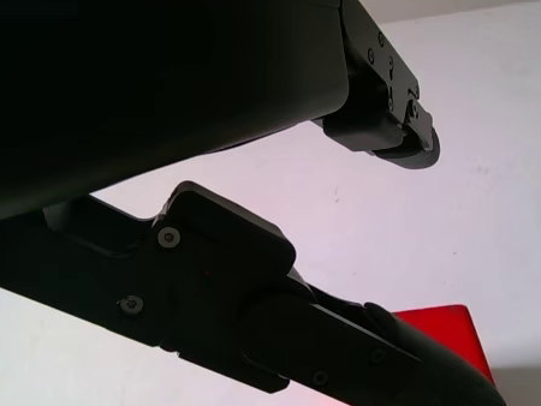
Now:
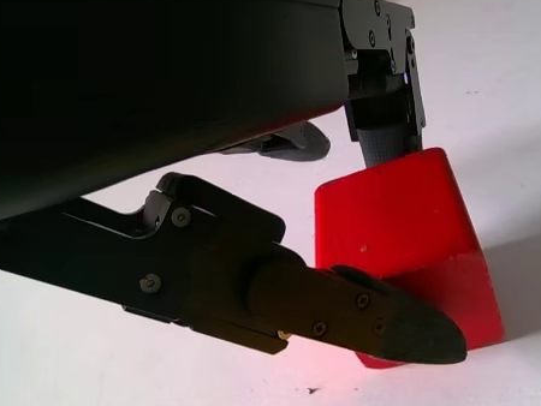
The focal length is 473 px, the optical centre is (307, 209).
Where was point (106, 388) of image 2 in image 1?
out of view
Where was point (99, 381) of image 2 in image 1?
[106, 399]
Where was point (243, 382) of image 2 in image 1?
out of view
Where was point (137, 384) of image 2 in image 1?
out of view
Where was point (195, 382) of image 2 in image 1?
out of view
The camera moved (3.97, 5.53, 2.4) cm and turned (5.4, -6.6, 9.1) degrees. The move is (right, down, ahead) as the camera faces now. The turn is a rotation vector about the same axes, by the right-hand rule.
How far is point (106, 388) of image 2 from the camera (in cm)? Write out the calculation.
In image 1: out of view, so can't triangulate
Depth ≈ 21.4 cm
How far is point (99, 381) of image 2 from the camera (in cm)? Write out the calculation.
In image 1: (106, 399)
Lens distortion: small
Without the rotation = (106, 399) rotated by (-5.4, 6.6, -9.1) degrees = (196, 470)
Disparity in x = 196 − 99 = 97 px
Pixels from centre = 196 − 307 = -111 px
Depth = (focal length × move right − pixels from centre × move ahead) / disparity = (473 × 3.97 − (-111) × 2.4) / 97 = (1877.81 − (-266.4)) / 97 = 2144.21 / 97 = 22.1 cm
